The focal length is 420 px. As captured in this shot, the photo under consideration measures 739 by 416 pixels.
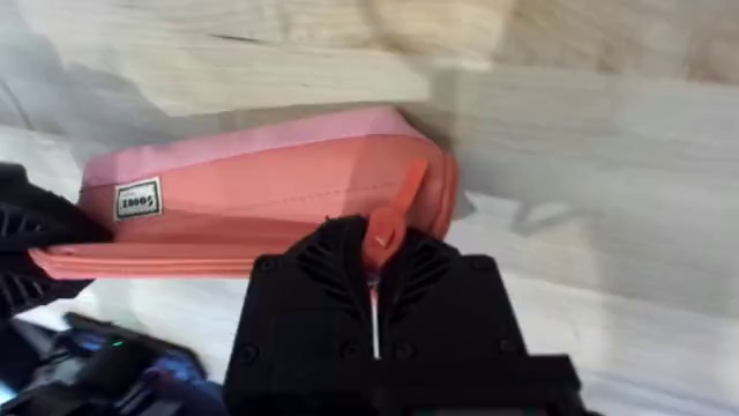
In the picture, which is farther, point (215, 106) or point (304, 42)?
point (215, 106)

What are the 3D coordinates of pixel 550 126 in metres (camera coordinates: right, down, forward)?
(0.086, -0.037, 0.208)

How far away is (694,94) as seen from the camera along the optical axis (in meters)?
0.181

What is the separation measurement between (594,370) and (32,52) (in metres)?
0.444

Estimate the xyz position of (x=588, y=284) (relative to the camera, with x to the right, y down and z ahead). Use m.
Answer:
(0.131, 0.051, 0.260)

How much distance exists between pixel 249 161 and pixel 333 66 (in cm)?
6.6

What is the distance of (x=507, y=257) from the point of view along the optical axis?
266mm

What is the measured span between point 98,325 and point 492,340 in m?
0.562

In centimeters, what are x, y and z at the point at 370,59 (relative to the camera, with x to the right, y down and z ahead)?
(-0.2, -7.2, 21.4)

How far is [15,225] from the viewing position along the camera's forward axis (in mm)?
228

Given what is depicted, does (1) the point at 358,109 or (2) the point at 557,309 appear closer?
(1) the point at 358,109

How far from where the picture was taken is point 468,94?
8.27 inches

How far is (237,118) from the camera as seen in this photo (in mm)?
261

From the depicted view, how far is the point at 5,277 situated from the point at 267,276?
0.199 metres

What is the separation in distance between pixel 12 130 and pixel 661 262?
0.467 m

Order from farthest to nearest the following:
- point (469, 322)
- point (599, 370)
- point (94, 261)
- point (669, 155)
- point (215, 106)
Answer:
1. point (599, 370)
2. point (215, 106)
3. point (94, 261)
4. point (669, 155)
5. point (469, 322)

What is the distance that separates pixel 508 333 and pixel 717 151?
0.143 m

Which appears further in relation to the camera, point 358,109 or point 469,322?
point 358,109

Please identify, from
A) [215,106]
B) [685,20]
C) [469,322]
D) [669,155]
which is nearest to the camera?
[469,322]

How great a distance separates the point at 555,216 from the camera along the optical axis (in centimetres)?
23.7

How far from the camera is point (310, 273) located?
16.4 cm

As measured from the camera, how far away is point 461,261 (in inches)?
6.54

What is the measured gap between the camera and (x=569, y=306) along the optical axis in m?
0.276
